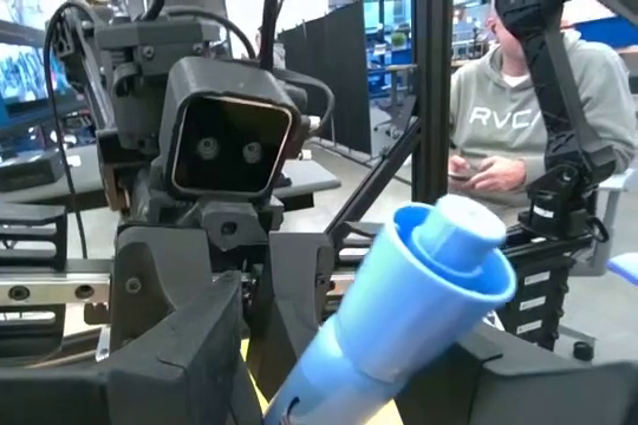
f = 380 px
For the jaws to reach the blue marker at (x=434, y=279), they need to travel 1.2 centimetres right, 3.1 centimetres up and 5.3 centimetres back.
